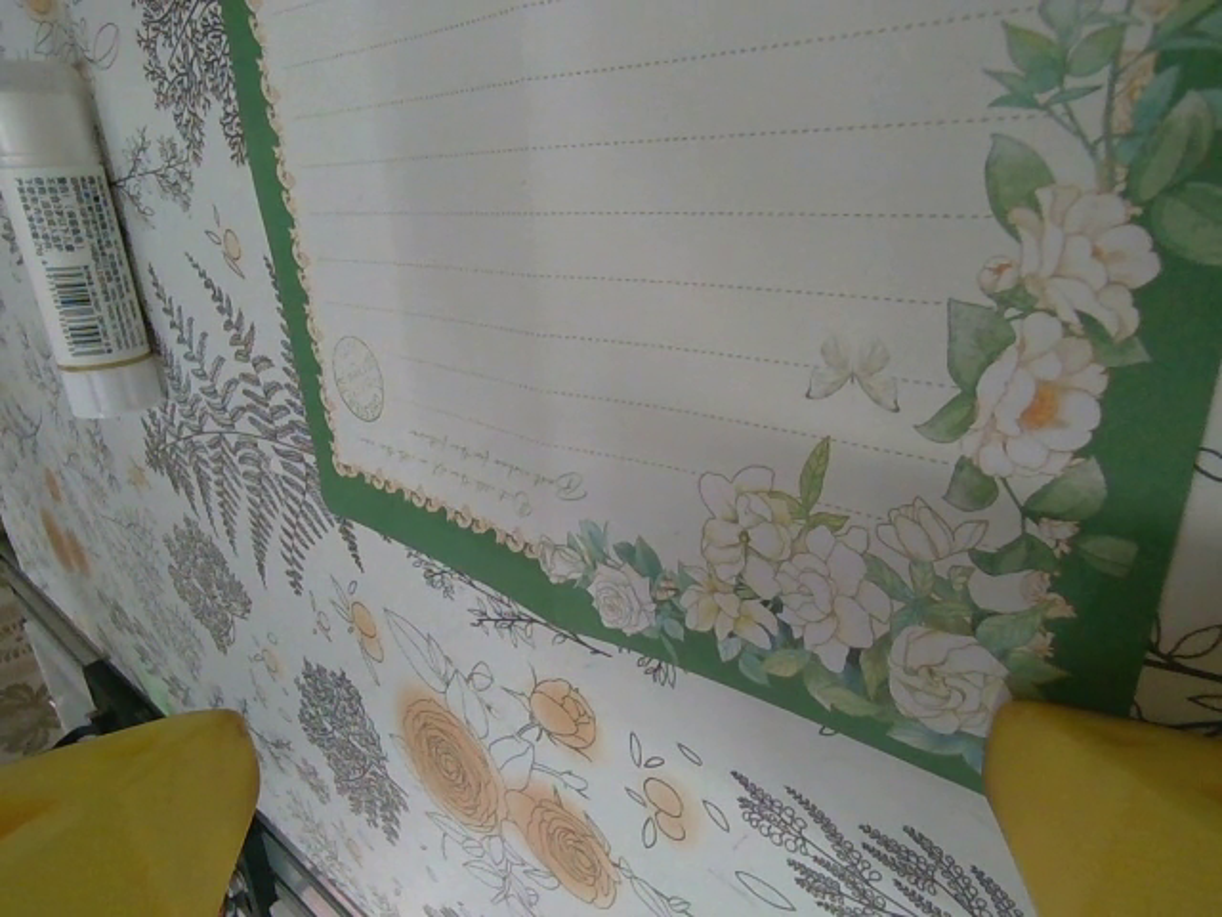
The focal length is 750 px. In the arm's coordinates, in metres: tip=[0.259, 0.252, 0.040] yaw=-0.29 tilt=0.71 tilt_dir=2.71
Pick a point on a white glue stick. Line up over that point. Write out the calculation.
White glue stick: pixel (52, 176)
Going straight down, the gripper lands at: (746, 640)
Gap right in the picture ≈ -0.206 m
Gap up in the picture ≈ 0.071 m
Picture right, in the arm's axes = (cos(yaw), sin(yaw)) = (cos(-0.29), sin(-0.29)) = (0.958, -0.286)
Picture up, in the arm's axes = (-sin(yaw), cos(yaw)) = (0.286, 0.958)
Move = gap right · picture right + gap up · picture up = -0.206 · (0.958, -0.286) + 0.071 · (0.286, 0.958) = (-0.177, 0.127) m
Target = tip + move = (0.259, 0.252) + (-0.177, 0.127) = (0.082, 0.379) m
Distance to move = √((-0.177)² + 0.127²) = 0.218 m
Already lined up (within 0.02 m)? 0.218 ≥ 0.02, so no
